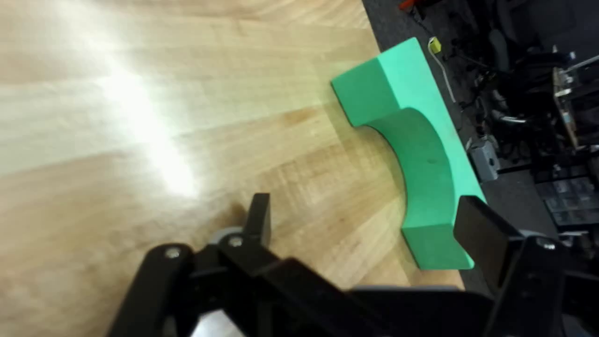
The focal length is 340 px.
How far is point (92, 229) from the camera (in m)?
0.116
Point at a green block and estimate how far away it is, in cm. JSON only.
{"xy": [390, 97], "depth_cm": 20.9}
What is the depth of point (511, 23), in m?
3.999
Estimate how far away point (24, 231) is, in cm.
10.4
